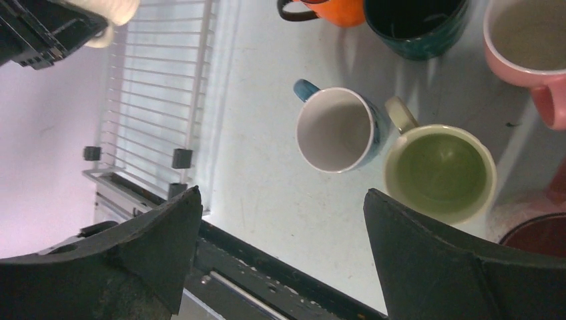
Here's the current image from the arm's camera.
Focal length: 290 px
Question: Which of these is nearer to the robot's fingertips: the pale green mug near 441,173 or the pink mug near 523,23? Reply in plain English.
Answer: Of the pale green mug near 441,173 and the pink mug near 523,23, the one the claw is nearest to is the pale green mug.

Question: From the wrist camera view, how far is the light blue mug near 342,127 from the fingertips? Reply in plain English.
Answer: Measured from the fingertips, the light blue mug near 342,127 is 226 mm away.

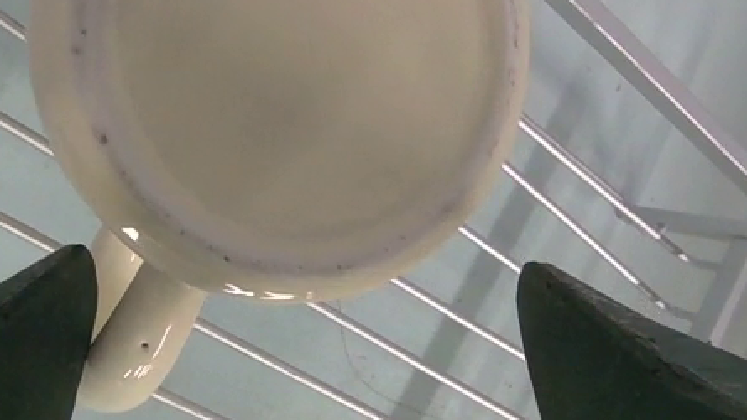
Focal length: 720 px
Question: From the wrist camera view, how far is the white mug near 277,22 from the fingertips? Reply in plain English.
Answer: Measured from the fingertips, the white mug is 53 mm away.

